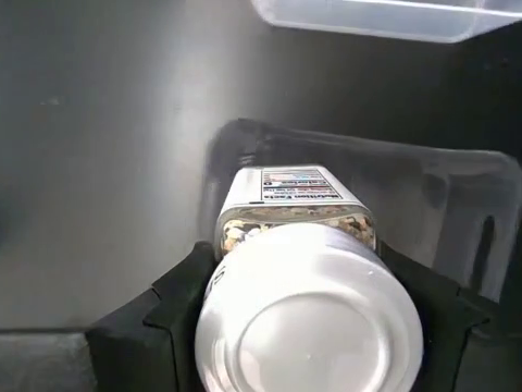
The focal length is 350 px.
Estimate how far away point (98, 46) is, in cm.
30.0
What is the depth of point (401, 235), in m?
0.312
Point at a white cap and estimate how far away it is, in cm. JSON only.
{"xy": [310, 328], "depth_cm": 6.6}
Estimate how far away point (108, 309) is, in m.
0.347
